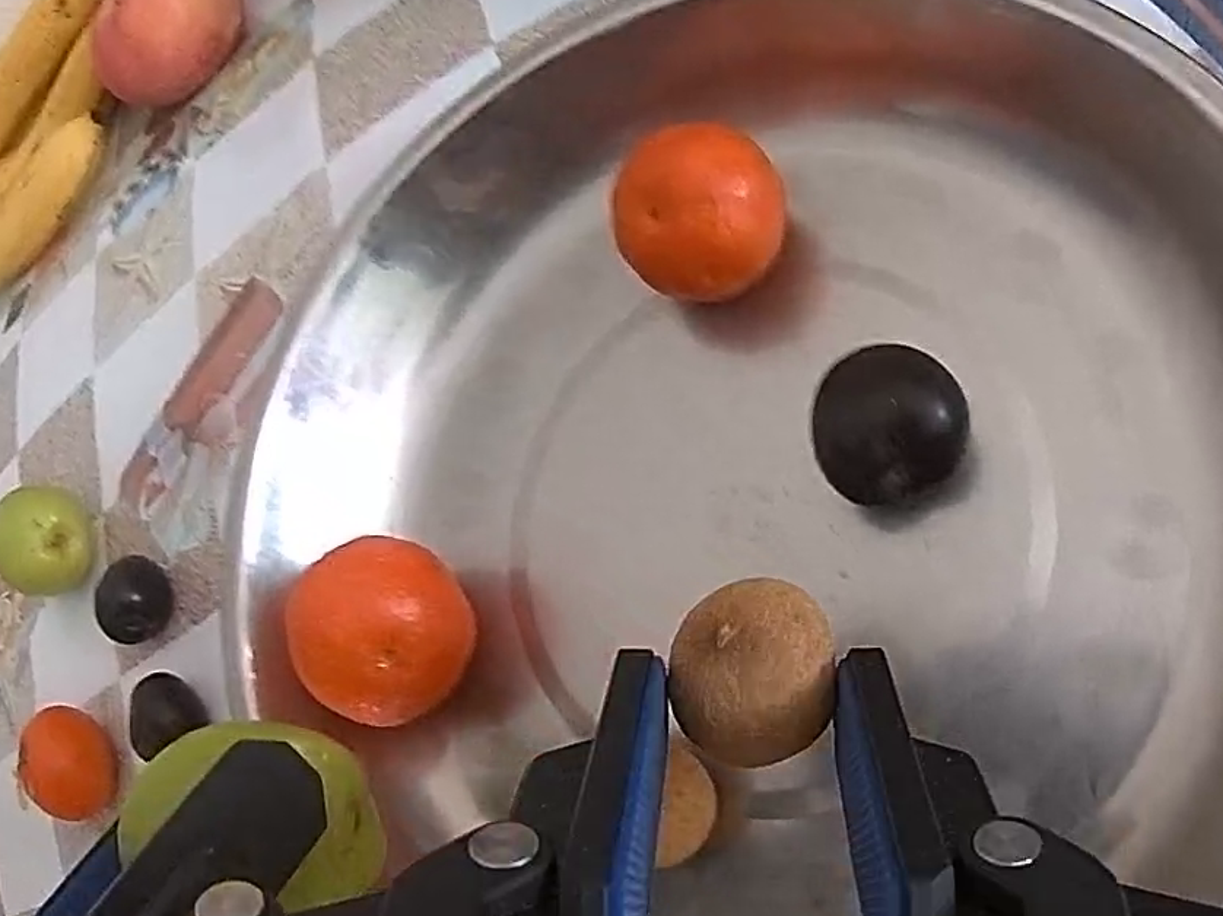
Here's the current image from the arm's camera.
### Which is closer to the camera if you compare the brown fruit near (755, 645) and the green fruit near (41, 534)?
The brown fruit

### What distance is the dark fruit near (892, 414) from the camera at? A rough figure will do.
Approx. 147 mm

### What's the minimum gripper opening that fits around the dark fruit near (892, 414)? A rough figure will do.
Approx. 27 mm

